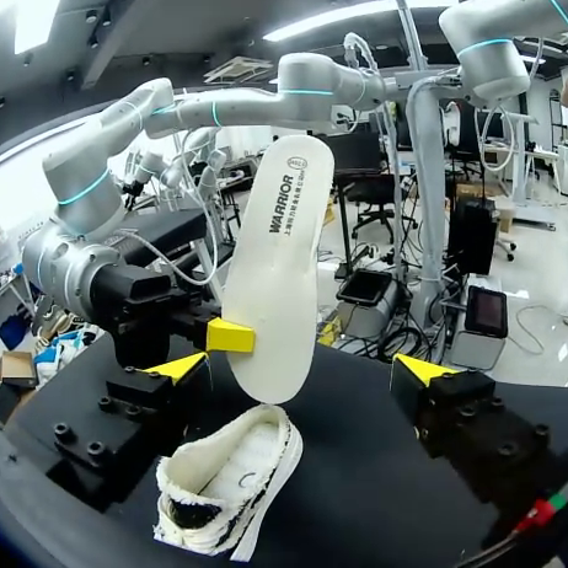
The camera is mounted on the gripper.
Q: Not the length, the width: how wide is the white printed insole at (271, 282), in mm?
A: Approximately 72 millimetres
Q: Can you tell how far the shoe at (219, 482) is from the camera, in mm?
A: Approximately 211 millimetres
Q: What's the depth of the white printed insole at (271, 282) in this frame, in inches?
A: Approximately 8 inches
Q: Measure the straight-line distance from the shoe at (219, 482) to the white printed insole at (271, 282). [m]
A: Approximately 0.25 metres
